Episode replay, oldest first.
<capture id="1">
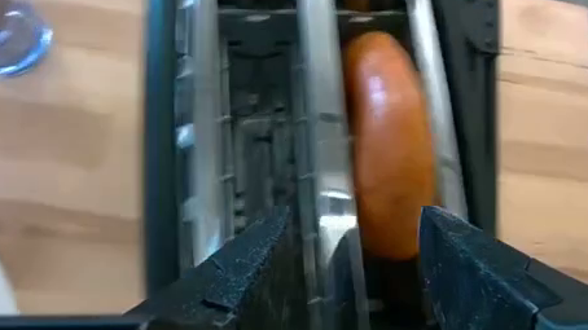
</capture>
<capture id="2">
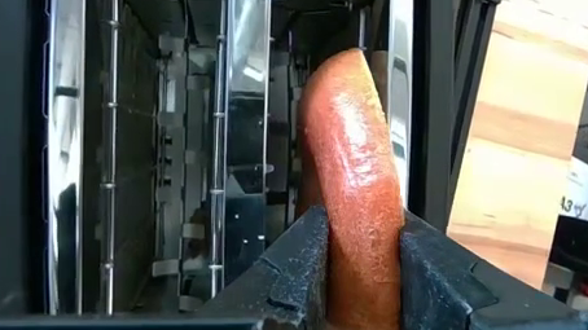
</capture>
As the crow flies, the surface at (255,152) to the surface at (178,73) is 134mm.
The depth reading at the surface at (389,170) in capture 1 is 145mm.
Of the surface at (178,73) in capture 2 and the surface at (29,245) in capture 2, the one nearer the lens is the surface at (29,245) in capture 2.
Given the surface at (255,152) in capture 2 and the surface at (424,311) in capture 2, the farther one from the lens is the surface at (255,152) in capture 2.
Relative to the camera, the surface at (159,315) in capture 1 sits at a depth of 59mm.
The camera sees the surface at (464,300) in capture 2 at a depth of 61mm.
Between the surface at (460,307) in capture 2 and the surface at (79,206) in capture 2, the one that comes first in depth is the surface at (460,307) in capture 2.
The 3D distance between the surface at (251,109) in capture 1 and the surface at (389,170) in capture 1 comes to 53mm.
